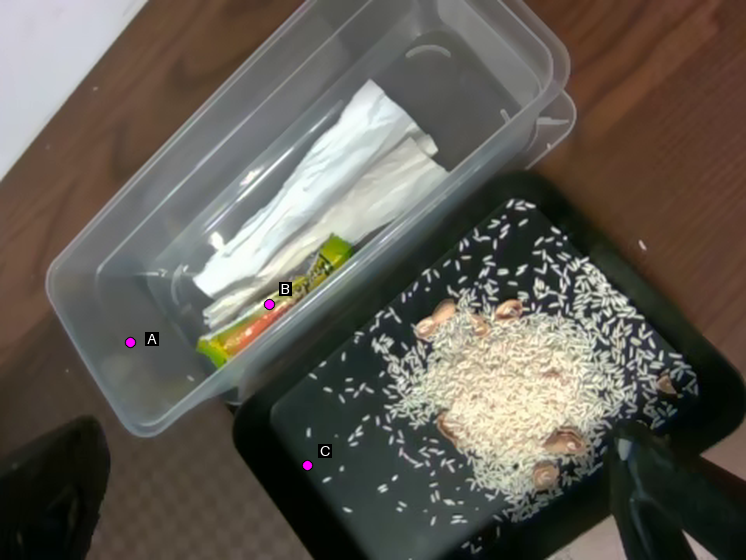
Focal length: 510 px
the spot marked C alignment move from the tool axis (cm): left: 3.3, down: 21.0
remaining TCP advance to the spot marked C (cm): 20.9
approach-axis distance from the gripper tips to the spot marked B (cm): 24.6
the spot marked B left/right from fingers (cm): left: 5.8
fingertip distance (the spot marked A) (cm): 29.0
